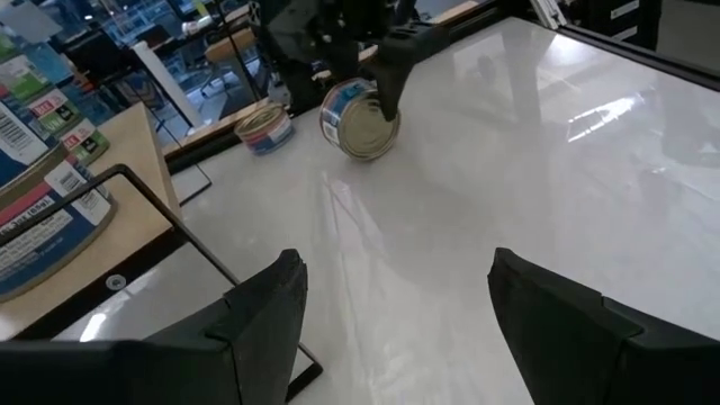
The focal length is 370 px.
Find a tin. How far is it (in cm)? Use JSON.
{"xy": [356, 128], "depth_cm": 39.3}
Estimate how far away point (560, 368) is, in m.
0.073
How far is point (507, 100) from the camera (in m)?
0.414
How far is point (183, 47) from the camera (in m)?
3.685
